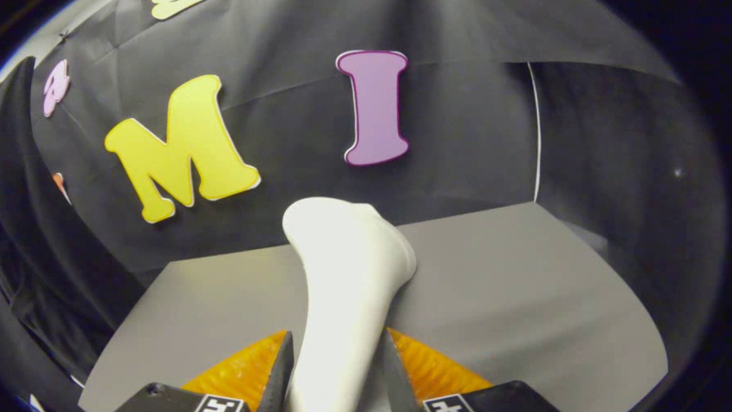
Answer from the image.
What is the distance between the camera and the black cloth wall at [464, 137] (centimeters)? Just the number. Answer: 56.6
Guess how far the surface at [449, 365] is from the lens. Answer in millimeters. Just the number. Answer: 94
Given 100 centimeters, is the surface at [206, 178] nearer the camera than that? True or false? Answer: true
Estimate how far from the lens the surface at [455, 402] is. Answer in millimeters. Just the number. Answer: 61
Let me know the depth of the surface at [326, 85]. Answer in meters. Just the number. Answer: 0.487
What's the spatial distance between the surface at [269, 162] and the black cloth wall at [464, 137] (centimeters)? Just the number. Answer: 44.4
